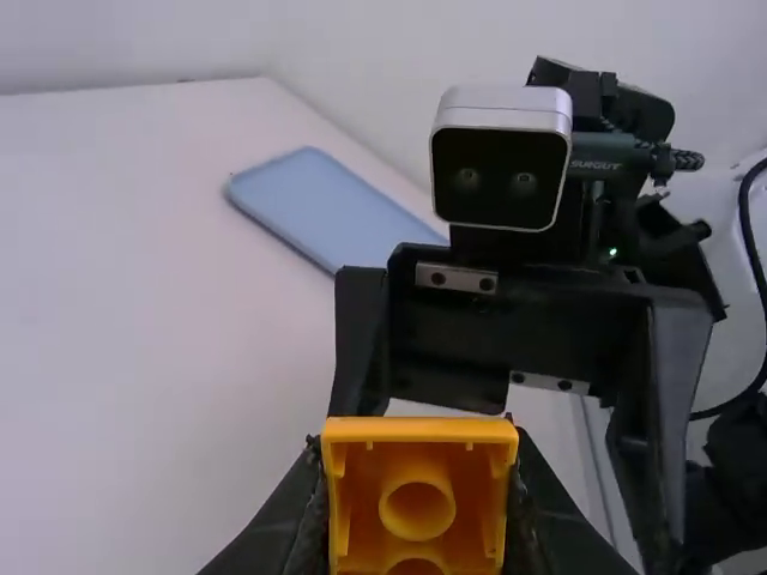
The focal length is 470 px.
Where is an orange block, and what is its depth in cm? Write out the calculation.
Position in the image: (403, 518)
Edges: (330, 495), (506, 495)
Apparent size = 506 − 330 = 176 px
Physical size ≈ 2.9 cm
Depth = focal length × physical size ÷ apparent size = 470 × 2.9 ÷ 176 = 7.7 cm
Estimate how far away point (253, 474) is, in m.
0.287
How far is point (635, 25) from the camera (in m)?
0.713
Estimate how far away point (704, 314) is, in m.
0.153
